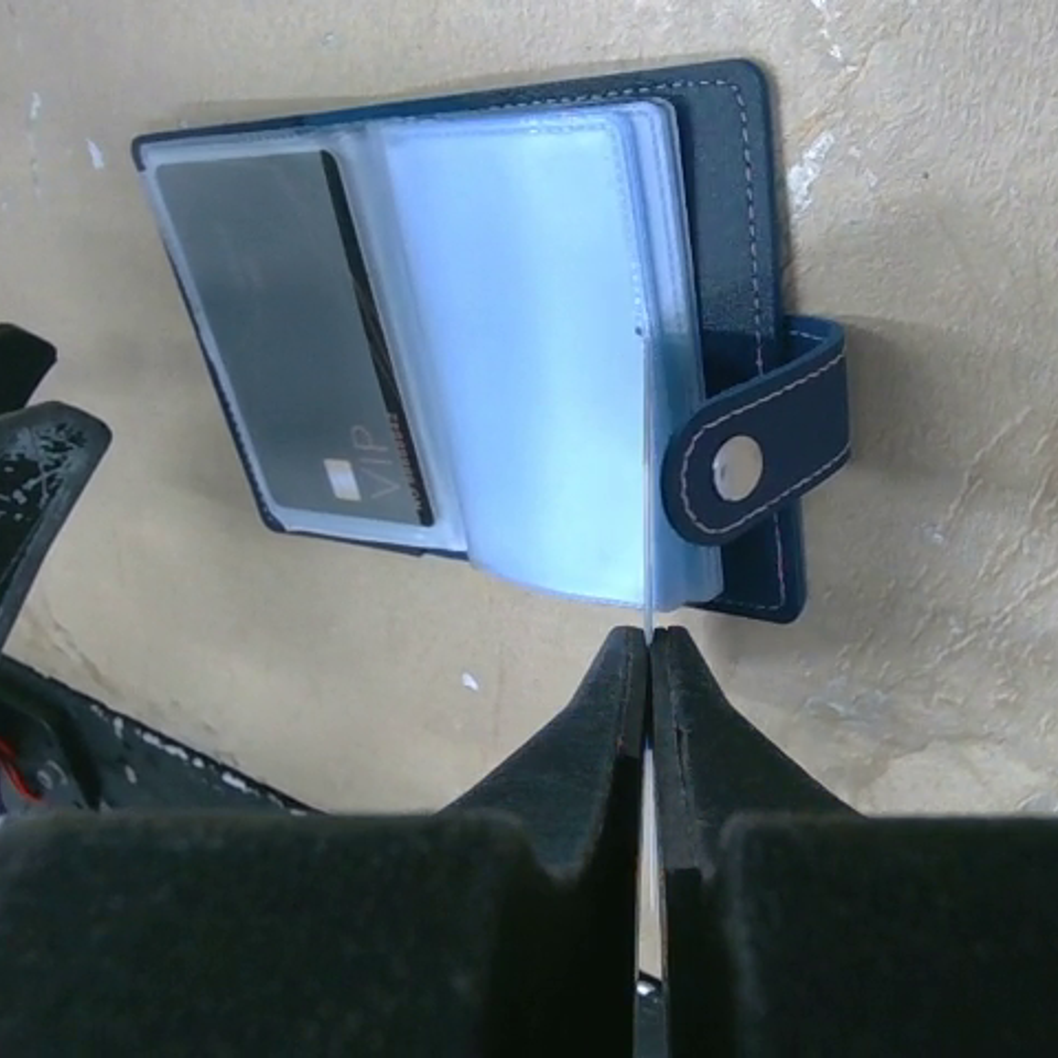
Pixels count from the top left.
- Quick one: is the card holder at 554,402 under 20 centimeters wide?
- yes
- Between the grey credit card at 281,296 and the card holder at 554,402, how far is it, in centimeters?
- about 7.4 centimeters
